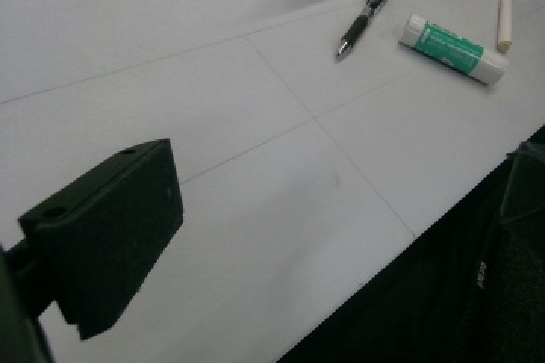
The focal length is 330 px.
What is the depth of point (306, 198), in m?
0.20
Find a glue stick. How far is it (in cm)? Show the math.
Location: (476, 61)
Opposite edges: (406, 28), (503, 74)
Apparent span = sqrt((503 - 406)^2 + (74 - 28)^2) = 107 px
Actual span ≈ 9.5 cm
Distance from the camera = focal length * actual span / apparent span = 330 * 9.5 / 107 = 29.3 cm
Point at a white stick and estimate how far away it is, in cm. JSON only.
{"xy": [500, 32], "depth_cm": 34.4}
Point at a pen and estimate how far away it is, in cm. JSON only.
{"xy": [362, 23], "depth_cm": 28.7}
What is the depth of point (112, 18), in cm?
23.0
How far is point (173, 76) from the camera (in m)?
0.22
